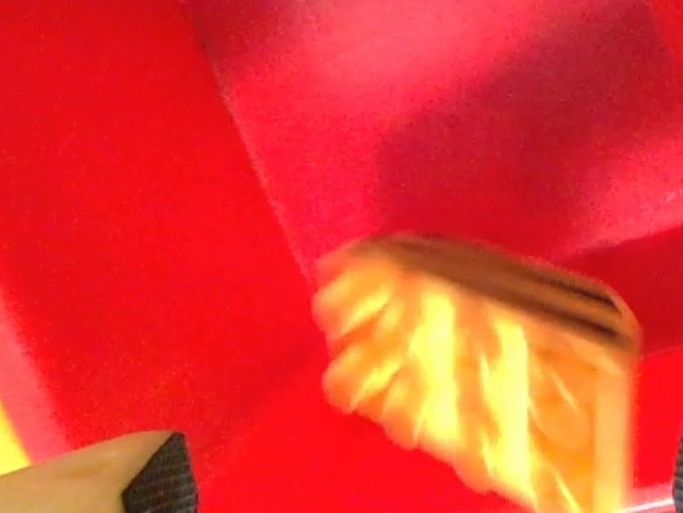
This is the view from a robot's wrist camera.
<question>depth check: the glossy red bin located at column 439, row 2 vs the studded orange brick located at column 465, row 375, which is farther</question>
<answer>the glossy red bin</answer>
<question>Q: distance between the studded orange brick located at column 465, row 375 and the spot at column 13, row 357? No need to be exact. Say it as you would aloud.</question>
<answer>seven centimetres</answer>
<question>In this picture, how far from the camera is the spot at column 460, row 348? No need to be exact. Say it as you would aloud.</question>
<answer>eleven centimetres</answer>
